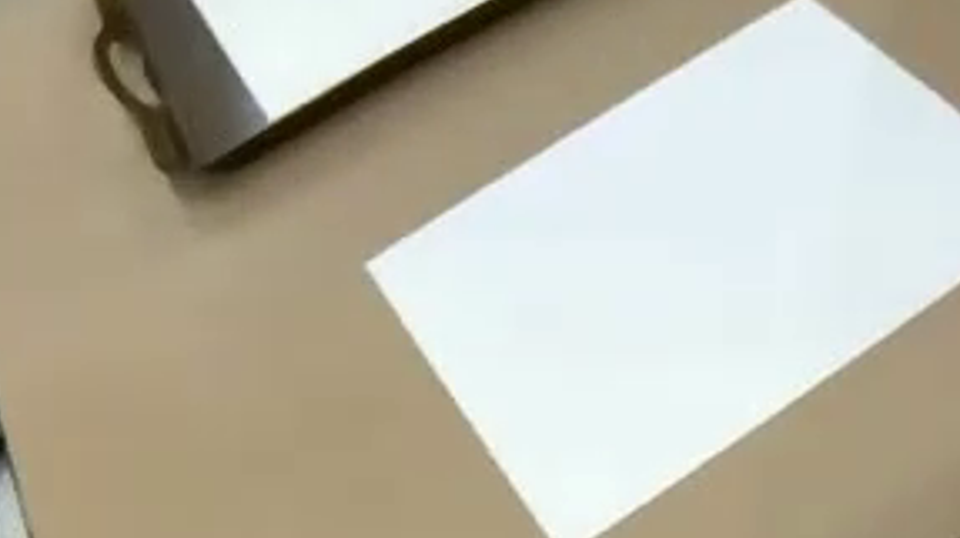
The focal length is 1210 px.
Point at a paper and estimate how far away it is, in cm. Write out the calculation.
Pixel: (707, 248)
Opposite edges: (465, 411), (933, 94)
Size in the image = sqrt((933 - 465)**2 + (411 - 94)**2) = 565 px
Real size ~ 29.2 cm
Depth = focal length * real size / size in the image = 1210 * 29.2 / 565 = 62.5 cm
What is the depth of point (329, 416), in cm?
58.0
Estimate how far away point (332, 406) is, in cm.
58.3
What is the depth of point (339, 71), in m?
0.716
